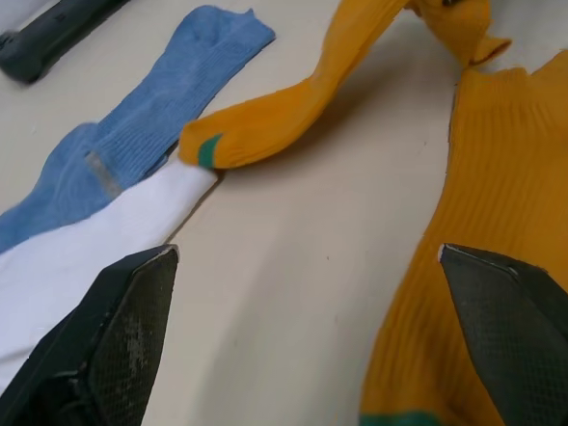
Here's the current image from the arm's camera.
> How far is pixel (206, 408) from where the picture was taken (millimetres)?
I'd say 150 mm.
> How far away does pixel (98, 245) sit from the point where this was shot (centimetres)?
The depth is 21.5 cm.
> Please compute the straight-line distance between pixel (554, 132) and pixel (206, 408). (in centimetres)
I'd say 18.6 cm.
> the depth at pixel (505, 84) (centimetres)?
Its depth is about 19.0 cm.
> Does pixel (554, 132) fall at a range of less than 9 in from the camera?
Yep
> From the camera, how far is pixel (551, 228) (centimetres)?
It's 14.3 cm away.
